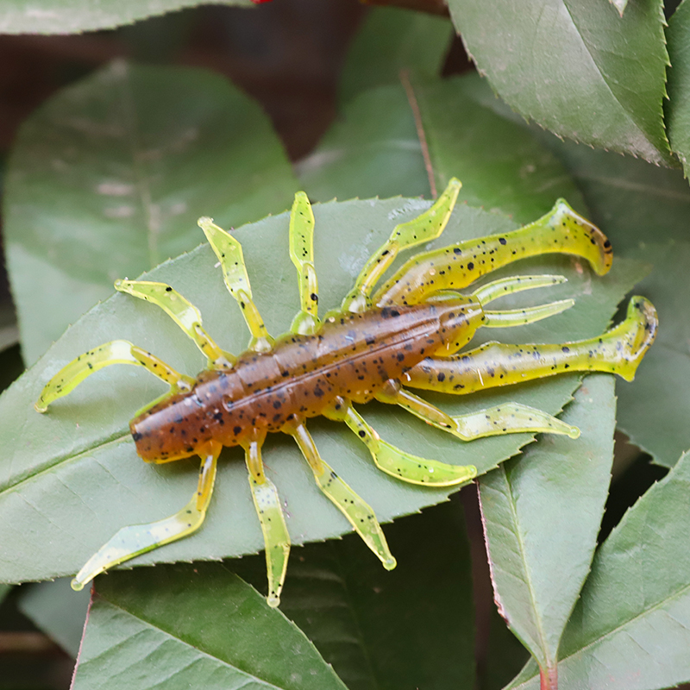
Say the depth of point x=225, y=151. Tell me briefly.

About 15.3 centimeters.

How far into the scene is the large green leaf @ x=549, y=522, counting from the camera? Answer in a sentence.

The camera is 12.2 centimeters from the large green leaf @ x=549, y=522.

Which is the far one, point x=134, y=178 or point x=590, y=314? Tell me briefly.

Point x=134, y=178, by depth.

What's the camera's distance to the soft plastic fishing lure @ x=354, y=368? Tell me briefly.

Somewhere near 12.2 centimeters.

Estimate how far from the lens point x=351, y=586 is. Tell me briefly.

Estimated at 13.3 centimeters.

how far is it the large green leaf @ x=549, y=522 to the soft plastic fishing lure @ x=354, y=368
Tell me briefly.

Just about 3.0 centimeters.

